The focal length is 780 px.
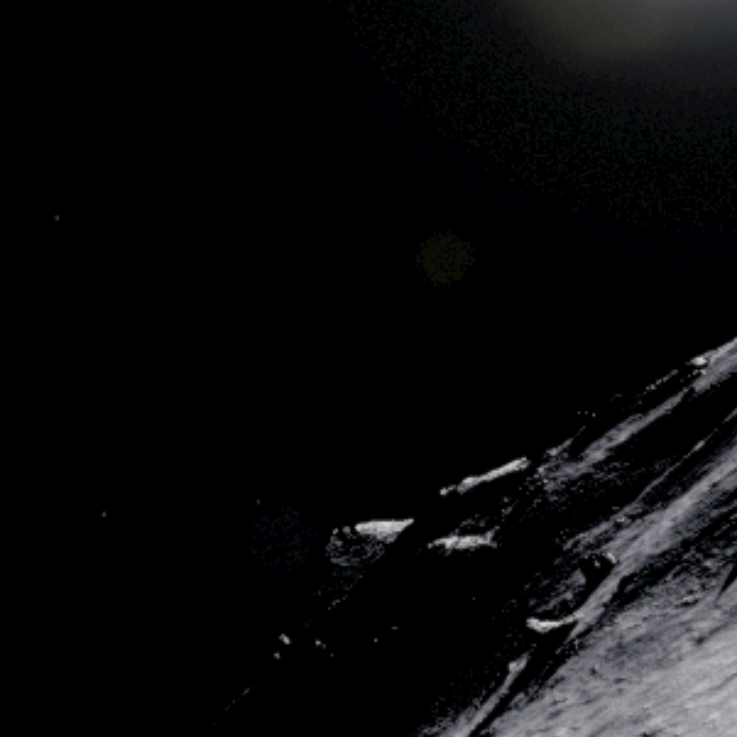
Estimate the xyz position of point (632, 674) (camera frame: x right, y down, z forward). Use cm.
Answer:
(455, 525, 1324)

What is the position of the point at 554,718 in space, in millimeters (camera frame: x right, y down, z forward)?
(3596, 6725, 14832)

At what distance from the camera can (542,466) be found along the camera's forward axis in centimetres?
6084

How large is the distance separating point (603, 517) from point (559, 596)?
8.60 meters

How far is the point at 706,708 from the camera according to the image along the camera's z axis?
8966mm

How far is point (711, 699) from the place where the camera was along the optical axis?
9176mm

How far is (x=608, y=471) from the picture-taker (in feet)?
148

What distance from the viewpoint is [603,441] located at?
54284 mm

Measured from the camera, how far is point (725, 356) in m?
54.7

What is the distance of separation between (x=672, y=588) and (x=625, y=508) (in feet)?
70.2

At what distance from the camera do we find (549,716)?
1545 cm

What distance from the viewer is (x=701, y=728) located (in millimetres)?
8454

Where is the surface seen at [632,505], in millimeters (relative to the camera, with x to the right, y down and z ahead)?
(12615, 6573, 36862)

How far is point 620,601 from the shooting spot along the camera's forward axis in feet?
66.9
